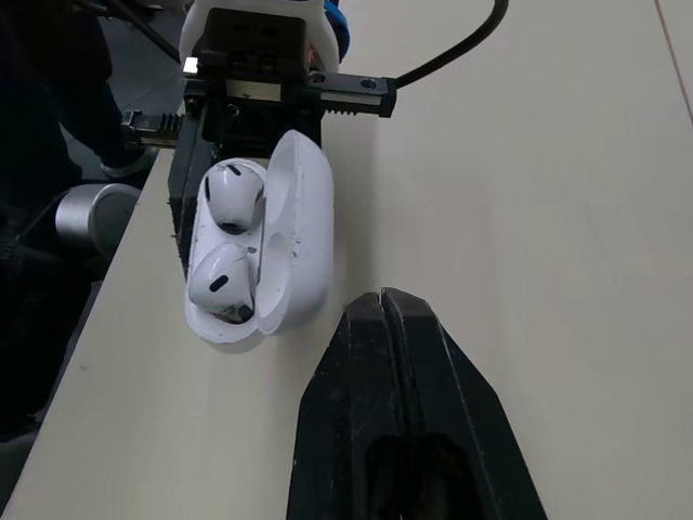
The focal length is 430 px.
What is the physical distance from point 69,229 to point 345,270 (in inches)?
11.19

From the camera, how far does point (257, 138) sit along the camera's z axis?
0.529ft

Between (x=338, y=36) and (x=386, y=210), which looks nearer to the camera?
(x=338, y=36)

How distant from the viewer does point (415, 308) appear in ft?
0.261

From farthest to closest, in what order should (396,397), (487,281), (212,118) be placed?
(487,281), (212,118), (396,397)

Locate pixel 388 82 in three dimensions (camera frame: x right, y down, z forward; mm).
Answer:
(15, -67, 158)

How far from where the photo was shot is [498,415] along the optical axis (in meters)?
0.062

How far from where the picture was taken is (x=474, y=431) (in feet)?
0.195

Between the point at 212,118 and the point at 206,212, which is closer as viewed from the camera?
the point at 206,212

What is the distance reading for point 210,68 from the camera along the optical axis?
0.142m

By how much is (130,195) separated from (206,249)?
1.192ft

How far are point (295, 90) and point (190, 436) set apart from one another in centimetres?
18.2

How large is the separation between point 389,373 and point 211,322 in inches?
2.09

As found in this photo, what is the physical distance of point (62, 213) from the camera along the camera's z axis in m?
0.386

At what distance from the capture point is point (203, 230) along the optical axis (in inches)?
4.35

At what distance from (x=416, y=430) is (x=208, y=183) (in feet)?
0.272

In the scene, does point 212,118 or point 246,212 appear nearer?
point 246,212

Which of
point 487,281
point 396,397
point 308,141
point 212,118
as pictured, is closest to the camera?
point 396,397

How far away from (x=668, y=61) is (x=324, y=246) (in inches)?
15.30

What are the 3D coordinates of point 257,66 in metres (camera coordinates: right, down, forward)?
(-0.031, -0.067, 0.144)

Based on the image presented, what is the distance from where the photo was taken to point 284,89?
0.488ft

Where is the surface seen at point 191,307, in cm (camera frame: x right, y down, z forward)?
(-4.0, 1.2, 10.7)

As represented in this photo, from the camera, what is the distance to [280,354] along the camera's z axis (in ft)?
0.790
